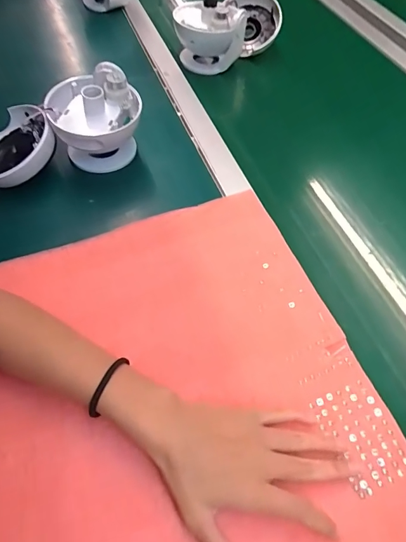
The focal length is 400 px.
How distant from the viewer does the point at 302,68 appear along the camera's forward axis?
41.54 inches

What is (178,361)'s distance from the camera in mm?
377

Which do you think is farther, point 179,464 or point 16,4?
point 16,4

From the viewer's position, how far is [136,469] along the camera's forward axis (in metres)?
0.317

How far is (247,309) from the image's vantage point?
407 millimetres

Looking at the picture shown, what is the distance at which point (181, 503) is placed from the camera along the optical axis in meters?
0.293

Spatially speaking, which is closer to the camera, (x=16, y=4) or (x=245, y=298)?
(x=245, y=298)

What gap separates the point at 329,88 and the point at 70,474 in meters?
1.065

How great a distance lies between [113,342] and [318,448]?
0.201 metres

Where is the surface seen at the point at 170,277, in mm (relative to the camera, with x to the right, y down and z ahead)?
(-35, 6, 424)

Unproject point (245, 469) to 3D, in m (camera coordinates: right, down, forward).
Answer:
(0.032, 0.149, 0.309)

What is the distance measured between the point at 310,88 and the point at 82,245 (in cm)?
88.9

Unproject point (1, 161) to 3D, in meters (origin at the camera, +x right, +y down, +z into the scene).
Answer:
(-0.266, -0.144, 0.508)

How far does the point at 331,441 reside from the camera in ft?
1.127

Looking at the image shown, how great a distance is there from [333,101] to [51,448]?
107.5 cm

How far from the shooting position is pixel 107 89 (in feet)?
1.562

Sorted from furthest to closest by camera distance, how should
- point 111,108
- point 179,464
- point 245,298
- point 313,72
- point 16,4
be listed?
point 313,72 > point 16,4 > point 111,108 > point 245,298 > point 179,464

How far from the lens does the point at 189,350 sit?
383 millimetres

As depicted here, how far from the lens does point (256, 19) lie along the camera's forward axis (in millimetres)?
706

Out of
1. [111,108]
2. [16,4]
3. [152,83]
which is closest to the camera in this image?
[111,108]

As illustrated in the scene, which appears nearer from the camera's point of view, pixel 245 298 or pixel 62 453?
pixel 62 453

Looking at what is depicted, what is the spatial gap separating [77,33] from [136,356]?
2.144ft

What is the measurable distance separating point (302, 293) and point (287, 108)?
0.893 meters
